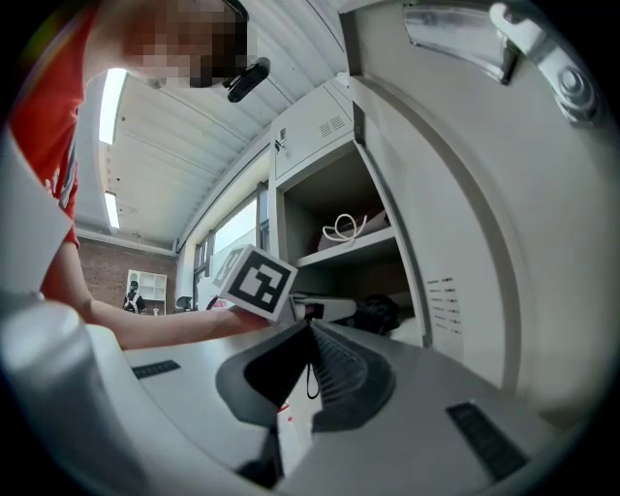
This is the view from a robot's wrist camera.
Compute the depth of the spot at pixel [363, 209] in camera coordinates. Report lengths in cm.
59.2 cm.
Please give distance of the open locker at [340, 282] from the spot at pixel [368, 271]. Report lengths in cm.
12.7 cm.
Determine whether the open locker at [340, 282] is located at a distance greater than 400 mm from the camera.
Yes.
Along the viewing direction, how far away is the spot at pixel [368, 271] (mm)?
590 mm.
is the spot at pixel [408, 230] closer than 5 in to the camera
No.
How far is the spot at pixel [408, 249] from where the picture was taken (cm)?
18.8 cm.
